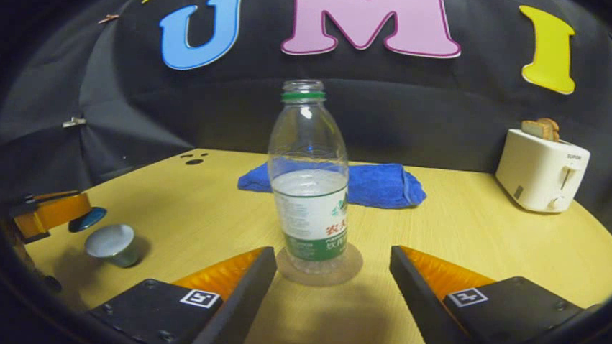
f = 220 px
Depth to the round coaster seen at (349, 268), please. The round coaster seen at (349, 268) sits about 8.5 in away.
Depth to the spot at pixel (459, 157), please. The spot at pixel (459, 157) sits about 17.8 in away.
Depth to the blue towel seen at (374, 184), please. The blue towel seen at (374, 184) sits about 15.2 in away.
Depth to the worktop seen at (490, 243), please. The worktop seen at (490, 243) sits about 8.0 in away.
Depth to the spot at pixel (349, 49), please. The spot at pixel (349, 49) sits about 15.3 in away.
